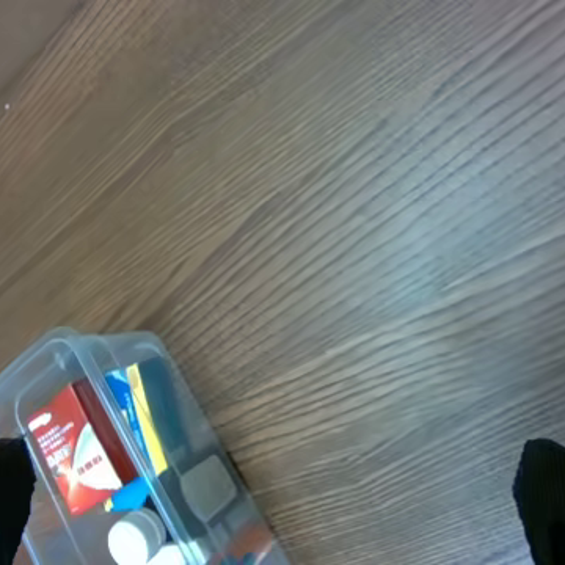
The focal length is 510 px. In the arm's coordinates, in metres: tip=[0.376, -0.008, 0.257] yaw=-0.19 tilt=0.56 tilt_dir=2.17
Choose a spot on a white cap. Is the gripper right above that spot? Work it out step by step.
White cap: pixel (137, 535)
Spot straight below the gripper: (431, 316)
Offset right in the picture ≈ -0.154 m
Offset up in the picture ≈ -0.129 m
Picture right, in the arm's axes = (cos(yaw), sin(yaw)) = (cos(-0.19), sin(-0.19)) = (0.982, -0.189)
Picture up, in the arm's axes = (-sin(yaw), cos(yaw)) = (0.189, 0.982)
Move = offset right × picture right + offset up × picture up = -0.154 × (0.982, -0.189) + (-0.129) × (0.189, 0.982) = (-0.176, -0.098) m
Goal = tip + move = (0.376, -0.008) + (-0.176, -0.098) = (0.200, -0.106) m
Distance to move = √((-0.176)² + (-0.098)²) = 0.201 m
Lined up (within 0.02 m)? 0.201 ≥ 0.02, so no
